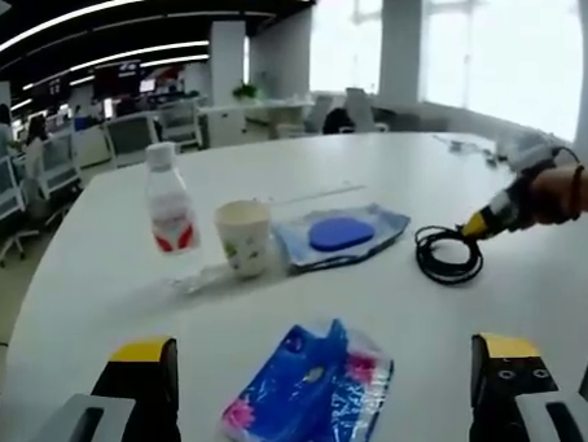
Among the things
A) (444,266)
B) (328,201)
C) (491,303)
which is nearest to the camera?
(491,303)

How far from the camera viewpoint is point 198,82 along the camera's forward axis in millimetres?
5357

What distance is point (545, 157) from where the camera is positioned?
243 millimetres

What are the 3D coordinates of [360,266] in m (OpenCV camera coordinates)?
(0.089, 0.061, 0.359)

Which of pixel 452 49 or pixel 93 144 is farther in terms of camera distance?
pixel 93 144

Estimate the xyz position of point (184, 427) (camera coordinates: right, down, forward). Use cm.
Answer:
(-9.4, 16.7, 16.6)

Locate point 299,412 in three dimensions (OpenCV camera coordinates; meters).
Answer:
(0.001, 0.144, 0.171)

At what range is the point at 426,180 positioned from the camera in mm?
675

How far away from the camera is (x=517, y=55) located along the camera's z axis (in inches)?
55.90

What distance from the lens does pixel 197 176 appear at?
28.37 inches

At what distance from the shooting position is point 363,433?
0.159 meters

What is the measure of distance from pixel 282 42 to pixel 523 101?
15.431 ft

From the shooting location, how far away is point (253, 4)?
4186 mm

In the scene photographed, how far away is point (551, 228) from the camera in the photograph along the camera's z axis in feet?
1.414

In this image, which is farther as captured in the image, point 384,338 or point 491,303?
point 491,303

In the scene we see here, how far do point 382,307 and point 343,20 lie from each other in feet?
14.223

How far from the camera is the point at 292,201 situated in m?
0.553

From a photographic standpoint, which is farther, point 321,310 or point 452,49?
point 452,49

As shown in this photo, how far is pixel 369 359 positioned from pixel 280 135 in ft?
9.370

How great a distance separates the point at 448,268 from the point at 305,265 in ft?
0.644

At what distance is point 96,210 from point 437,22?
3.185 m

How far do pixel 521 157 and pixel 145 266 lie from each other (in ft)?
1.841

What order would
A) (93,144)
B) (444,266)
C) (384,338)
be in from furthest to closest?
(93,144)
(444,266)
(384,338)
